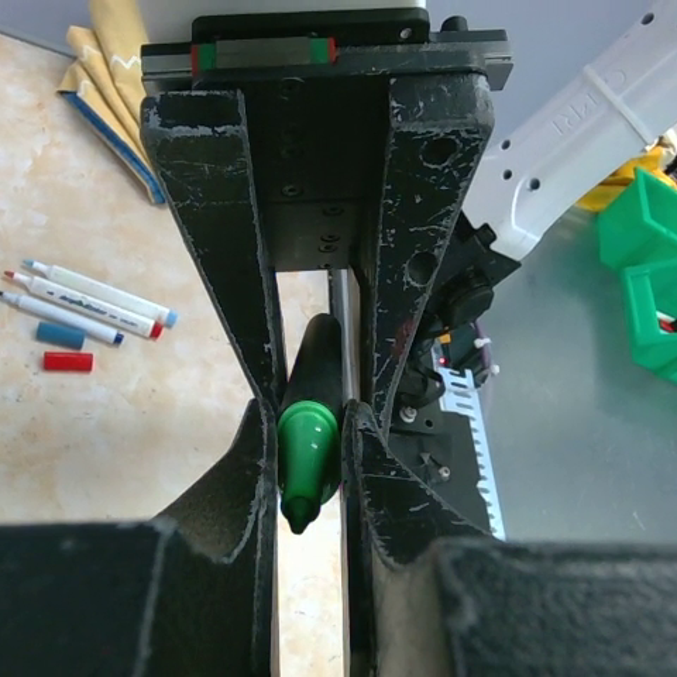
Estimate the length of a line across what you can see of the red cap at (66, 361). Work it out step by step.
True size ≈ 3.0 cm
Edge pixels: (44, 360), (92, 363)
Size in pixels = √((92 − 44)² + (363 − 360)²) = 48 px
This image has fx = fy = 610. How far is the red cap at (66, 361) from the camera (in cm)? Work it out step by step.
Distance from the camera = focal length × true size / size in pixels = 610 × 3.0 / 48 = 38.1 cm
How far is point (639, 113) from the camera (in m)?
0.357
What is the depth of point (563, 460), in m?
0.546
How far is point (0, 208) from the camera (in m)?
0.448
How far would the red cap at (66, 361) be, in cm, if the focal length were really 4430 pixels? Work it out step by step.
Distance from the camera = focal length × true size / size in pixels = 4430 × 3.0 / 48 = 276.9 cm
